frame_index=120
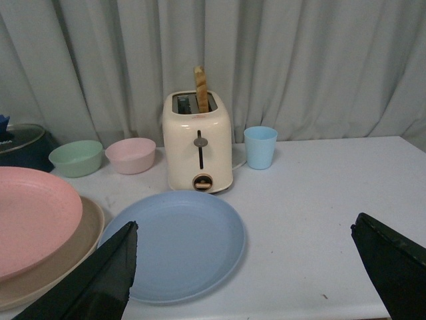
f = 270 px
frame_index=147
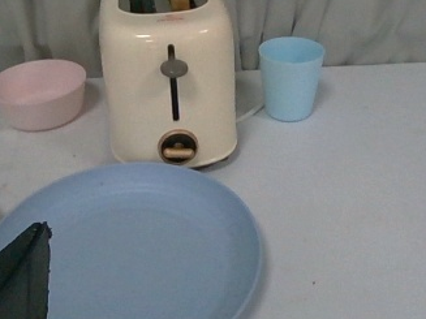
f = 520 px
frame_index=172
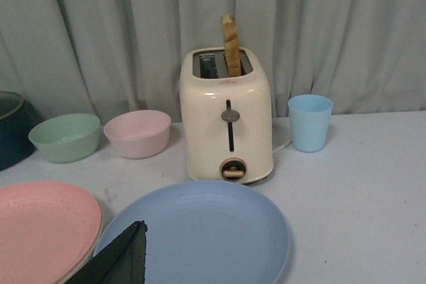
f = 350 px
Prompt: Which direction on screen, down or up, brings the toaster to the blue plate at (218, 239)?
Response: down

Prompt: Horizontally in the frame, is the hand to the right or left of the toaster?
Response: right

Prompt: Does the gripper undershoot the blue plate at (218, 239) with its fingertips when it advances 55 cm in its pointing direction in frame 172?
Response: no

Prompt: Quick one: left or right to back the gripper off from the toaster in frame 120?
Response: right

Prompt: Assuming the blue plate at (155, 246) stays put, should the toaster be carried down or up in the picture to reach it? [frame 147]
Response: down

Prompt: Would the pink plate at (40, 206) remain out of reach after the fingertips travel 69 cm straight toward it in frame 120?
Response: no

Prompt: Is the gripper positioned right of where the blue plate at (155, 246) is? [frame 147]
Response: yes

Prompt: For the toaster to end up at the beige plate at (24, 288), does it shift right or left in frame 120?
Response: left

